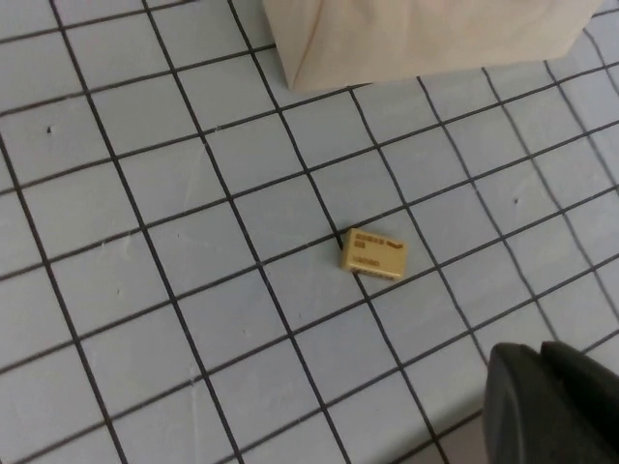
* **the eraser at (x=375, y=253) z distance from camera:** 0.33 metres
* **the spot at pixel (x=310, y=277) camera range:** 0.32 metres
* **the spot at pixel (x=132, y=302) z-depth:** 0.30 metres
